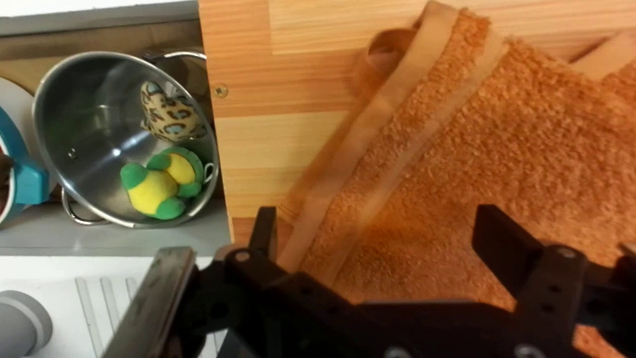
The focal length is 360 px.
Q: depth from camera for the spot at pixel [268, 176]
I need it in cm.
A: roughly 21 cm
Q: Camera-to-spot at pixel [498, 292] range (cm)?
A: roughly 20 cm
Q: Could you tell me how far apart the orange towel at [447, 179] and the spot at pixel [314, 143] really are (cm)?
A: roughly 7 cm
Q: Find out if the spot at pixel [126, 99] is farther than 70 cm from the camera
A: no
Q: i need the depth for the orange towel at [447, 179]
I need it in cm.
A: roughly 18 cm
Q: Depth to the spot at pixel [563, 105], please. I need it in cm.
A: roughly 17 cm
